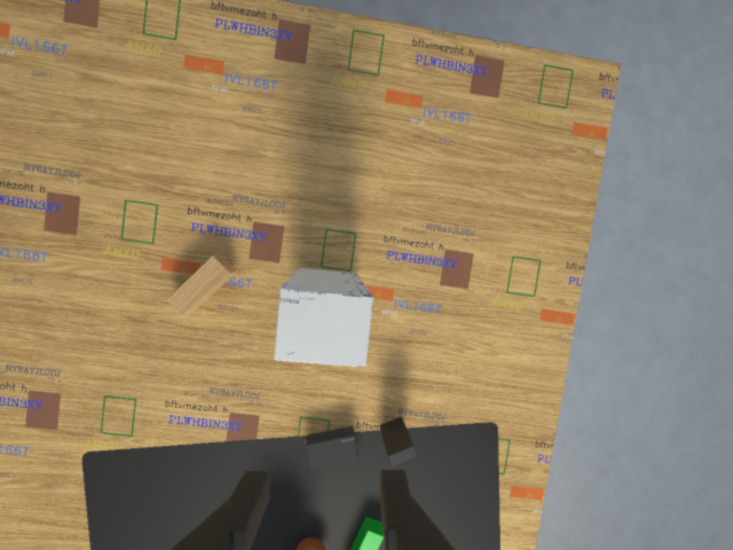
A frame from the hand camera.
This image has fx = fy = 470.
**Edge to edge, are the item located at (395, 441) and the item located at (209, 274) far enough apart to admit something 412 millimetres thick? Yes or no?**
no

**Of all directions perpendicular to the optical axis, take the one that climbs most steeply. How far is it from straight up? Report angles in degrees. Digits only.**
83

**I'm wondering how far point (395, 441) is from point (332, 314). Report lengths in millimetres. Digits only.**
273

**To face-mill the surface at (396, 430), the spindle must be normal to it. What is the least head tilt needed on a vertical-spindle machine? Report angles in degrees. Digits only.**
90

